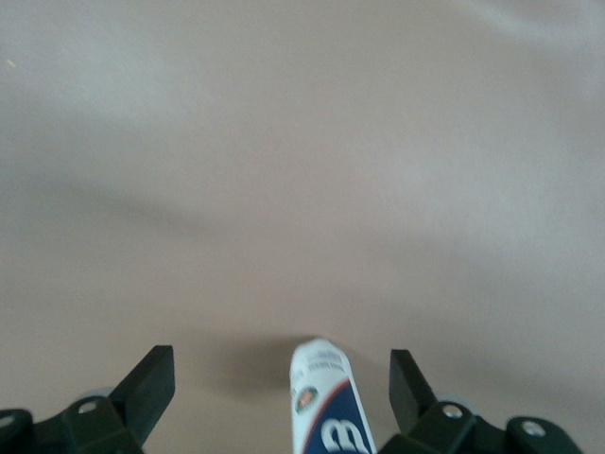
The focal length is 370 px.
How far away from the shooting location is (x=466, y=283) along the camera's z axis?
1.505 feet

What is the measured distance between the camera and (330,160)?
421mm

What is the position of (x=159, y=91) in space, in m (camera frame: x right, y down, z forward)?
(-0.160, -0.153, 0.398)

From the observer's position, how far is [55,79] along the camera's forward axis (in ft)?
1.280

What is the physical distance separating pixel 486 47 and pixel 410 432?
441 millimetres

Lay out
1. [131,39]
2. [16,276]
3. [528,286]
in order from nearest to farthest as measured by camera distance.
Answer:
[131,39], [16,276], [528,286]

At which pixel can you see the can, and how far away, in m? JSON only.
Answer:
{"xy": [327, 409], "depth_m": 0.325}

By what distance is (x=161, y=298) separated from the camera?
440 mm

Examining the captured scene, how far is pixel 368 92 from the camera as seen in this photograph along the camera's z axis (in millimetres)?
410

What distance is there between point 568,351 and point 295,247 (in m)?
0.393

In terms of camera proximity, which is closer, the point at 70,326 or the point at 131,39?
the point at 131,39

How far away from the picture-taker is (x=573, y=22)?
40.8cm

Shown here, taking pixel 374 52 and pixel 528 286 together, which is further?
pixel 528 286

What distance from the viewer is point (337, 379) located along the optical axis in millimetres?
367

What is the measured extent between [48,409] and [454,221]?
556 millimetres

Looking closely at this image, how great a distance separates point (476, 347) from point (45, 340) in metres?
0.541

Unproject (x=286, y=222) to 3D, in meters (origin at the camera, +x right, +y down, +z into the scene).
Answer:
(-0.022, -0.010, 0.432)

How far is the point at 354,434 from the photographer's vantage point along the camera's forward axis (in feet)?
0.975
